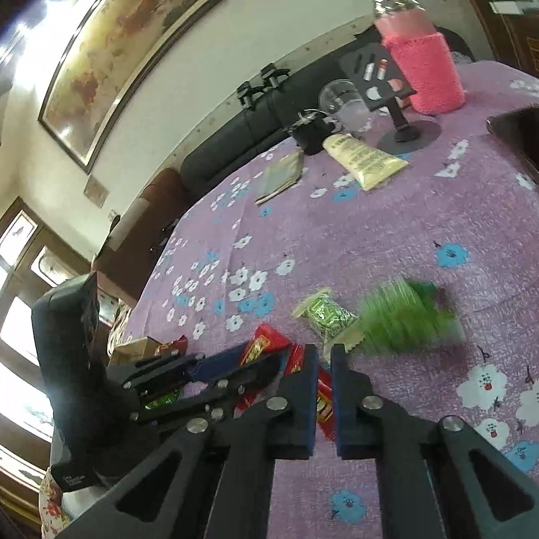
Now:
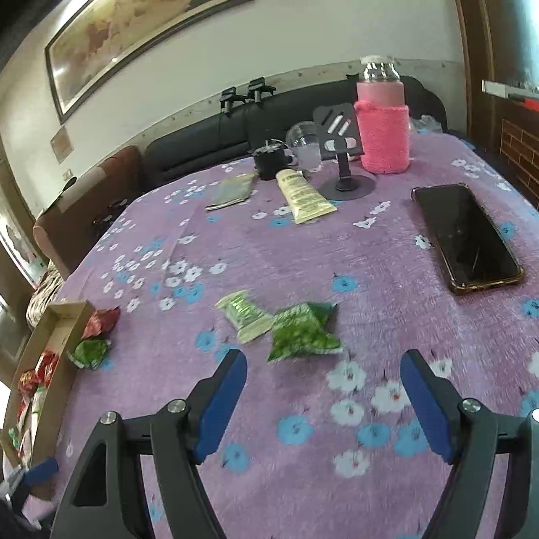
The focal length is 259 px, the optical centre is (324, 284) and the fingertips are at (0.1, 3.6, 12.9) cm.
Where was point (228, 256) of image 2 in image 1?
[294, 249]
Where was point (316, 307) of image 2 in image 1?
[426, 293]
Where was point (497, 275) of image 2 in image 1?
out of view
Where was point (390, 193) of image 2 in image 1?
[461, 131]
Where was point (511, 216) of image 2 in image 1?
out of view
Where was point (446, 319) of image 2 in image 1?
out of view
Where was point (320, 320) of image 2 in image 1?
[437, 314]
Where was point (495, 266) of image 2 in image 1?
out of view
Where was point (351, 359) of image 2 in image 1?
[486, 360]
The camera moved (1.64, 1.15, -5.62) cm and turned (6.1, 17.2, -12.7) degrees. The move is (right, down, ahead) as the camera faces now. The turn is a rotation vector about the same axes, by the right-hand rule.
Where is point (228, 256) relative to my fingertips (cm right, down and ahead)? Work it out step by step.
Same point in image 1: (294, 249)
Lens distortion: too large to triangulate
Depth: about 29.2 cm
Right of the camera: about -11.3 cm
Down from the camera: about -3.3 cm
From the fingertips = (right, down, depth) - fingertips = (-11.3, -3.3, 29.2) - (0.1, 3.6, 12.9) = (-11.4, -6.9, 16.3) cm
Between the fingers? no
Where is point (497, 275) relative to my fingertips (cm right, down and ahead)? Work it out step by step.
Same point in image 1: out of view, so can't triangulate
Depth: about 18.8 cm
Right of the camera: about 15.0 cm
Down from the camera: about -0.8 cm
From the fingertips = (right, down, depth) - fingertips = (15.0, -0.8, 18.8) - (0.1, 3.6, 12.9) = (14.9, -4.4, 5.9) cm
Between the fingers? no
